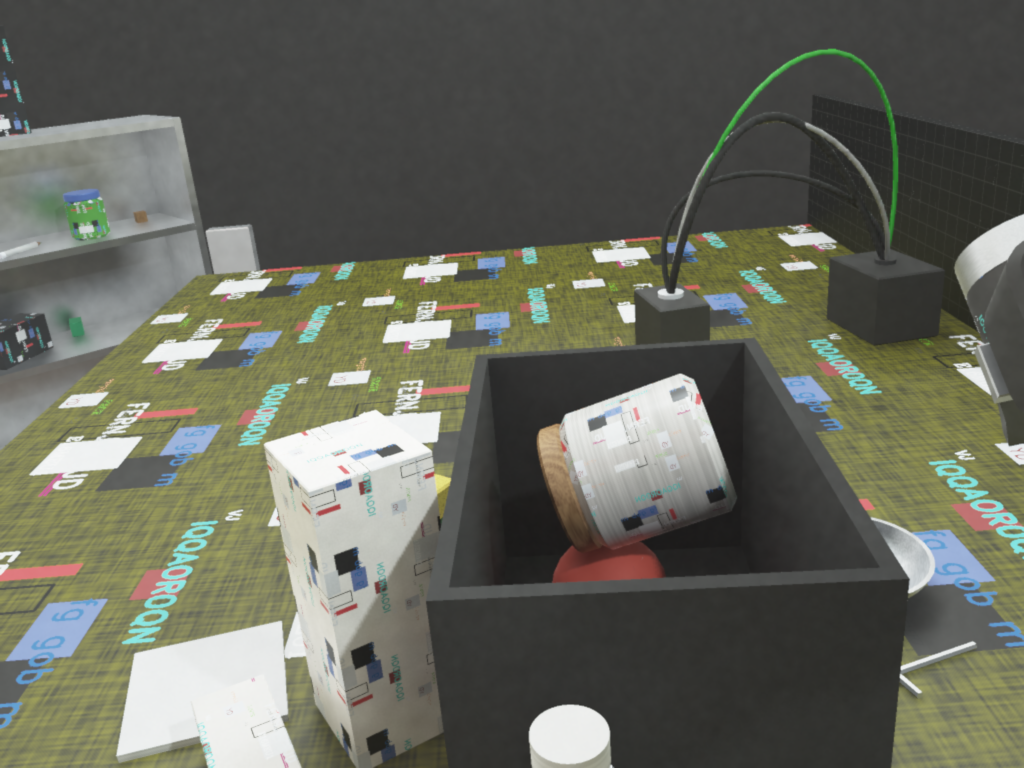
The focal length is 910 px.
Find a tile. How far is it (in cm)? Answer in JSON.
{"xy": [192, 677], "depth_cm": 60.8}
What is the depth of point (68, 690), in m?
0.614
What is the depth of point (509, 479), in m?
0.691
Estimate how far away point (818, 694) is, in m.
0.398
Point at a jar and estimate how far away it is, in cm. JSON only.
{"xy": [635, 466], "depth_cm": 51.7}
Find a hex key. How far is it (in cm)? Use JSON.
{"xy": [930, 662], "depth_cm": 56.9}
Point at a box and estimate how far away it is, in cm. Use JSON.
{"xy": [363, 577], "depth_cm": 48.7}
